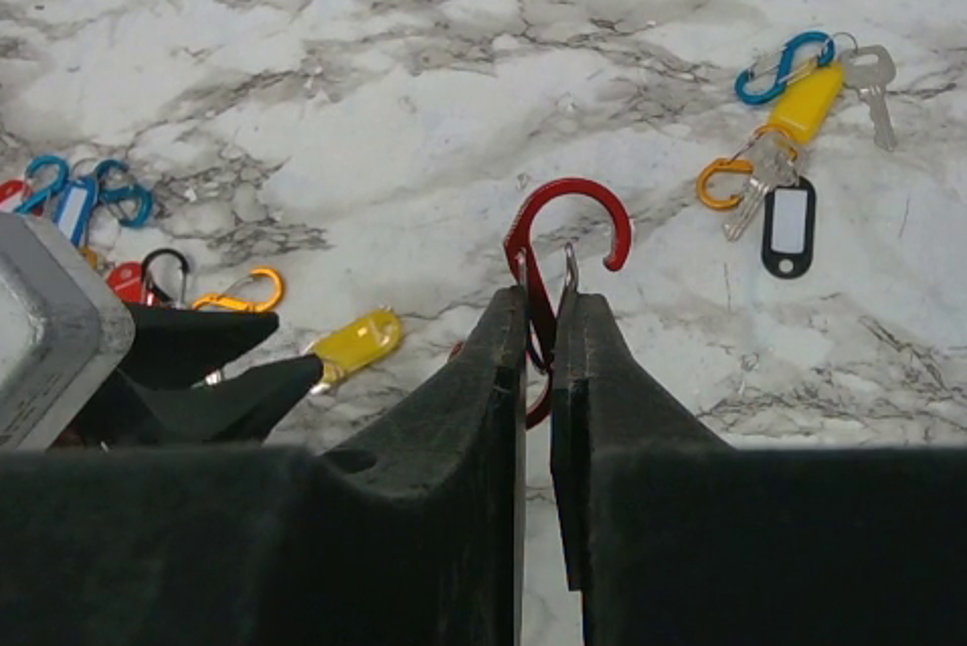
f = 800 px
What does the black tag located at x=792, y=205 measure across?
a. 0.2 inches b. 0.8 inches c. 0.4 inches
b
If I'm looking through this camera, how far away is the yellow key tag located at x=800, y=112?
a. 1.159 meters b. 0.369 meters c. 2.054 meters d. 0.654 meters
b
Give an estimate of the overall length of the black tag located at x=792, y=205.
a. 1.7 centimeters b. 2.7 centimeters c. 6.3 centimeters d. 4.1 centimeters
d
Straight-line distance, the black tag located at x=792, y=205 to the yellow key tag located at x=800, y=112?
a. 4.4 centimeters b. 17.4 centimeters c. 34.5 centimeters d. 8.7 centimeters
a
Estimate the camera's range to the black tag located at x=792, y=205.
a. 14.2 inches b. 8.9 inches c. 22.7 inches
a
